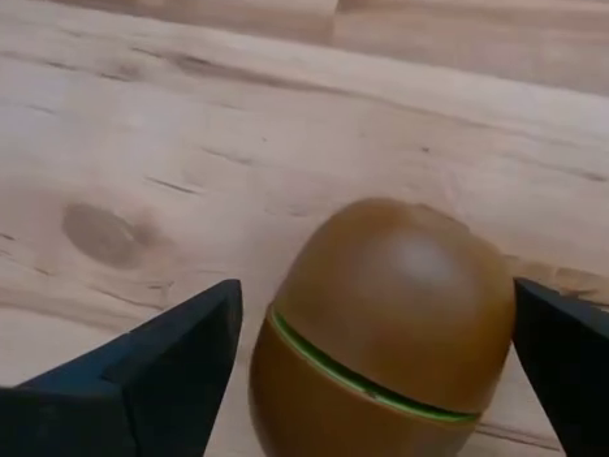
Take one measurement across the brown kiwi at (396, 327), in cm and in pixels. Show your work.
Physical size: about 5.5 cm
Edges: (260, 327), (512, 327)
Apparent size = 512 - 260 = 252 px
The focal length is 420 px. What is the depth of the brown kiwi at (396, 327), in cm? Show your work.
Distance from the camera = focal length * physical size / apparent size = 420 * 5.5 / 252 = 9.2 cm
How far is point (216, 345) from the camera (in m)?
0.09
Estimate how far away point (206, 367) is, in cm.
8.4
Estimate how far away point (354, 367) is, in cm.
8.3
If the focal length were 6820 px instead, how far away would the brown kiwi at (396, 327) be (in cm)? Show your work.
Distance from the camera = focal length * physical size / apparent size = 6820 * 5.5 / 252 = 148.8 cm
